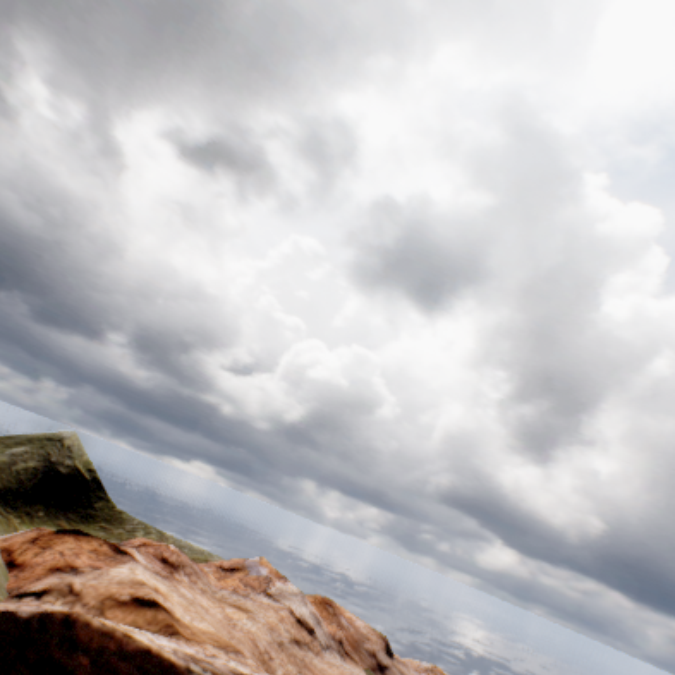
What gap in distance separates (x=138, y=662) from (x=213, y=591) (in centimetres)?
892

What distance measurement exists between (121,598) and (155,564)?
4897 millimetres

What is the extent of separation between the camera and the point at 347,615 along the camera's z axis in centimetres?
2869

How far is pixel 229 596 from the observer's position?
19.5 meters

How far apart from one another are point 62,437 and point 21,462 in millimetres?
3266

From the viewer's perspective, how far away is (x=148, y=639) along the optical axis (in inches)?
442

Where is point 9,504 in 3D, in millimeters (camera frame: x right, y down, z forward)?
(-16486, 8528, 25933)

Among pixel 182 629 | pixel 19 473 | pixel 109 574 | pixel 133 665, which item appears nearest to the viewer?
pixel 133 665

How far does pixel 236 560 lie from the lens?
25.9 meters

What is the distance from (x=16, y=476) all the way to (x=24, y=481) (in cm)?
51

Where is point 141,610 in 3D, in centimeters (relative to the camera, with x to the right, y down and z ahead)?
(-485, 681, 1272)

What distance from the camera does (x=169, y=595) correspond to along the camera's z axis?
48.7 ft

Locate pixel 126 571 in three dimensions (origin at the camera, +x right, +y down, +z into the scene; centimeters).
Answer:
(-606, 677, 1481)

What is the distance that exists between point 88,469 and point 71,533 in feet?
51.8

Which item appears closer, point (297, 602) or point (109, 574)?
point (109, 574)

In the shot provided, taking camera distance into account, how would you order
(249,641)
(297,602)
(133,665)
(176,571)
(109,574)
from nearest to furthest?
(133,665) → (109,574) → (249,641) → (176,571) → (297,602)

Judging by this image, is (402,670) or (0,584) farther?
(402,670)

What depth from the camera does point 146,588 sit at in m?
13.6

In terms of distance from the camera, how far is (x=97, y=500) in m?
29.8

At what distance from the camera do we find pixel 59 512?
27.5m

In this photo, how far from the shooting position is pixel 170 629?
12523 mm

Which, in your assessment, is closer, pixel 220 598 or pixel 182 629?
pixel 182 629

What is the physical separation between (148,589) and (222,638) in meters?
2.48
